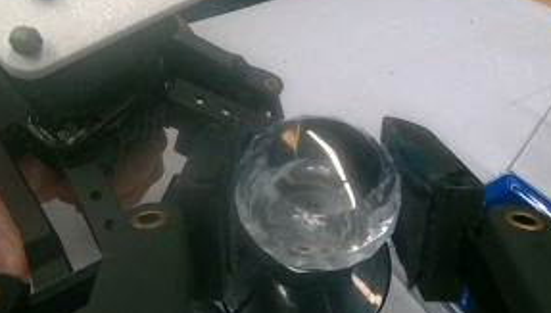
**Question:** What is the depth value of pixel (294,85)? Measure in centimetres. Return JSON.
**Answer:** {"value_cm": 35}

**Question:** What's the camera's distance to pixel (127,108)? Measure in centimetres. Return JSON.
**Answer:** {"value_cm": 14}

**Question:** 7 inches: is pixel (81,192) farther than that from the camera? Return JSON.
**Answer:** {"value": false}

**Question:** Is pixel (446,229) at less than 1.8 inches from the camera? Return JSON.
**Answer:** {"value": false}

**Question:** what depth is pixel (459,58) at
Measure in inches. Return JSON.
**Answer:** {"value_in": 14}

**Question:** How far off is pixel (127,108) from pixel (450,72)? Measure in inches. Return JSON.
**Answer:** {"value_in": 11}

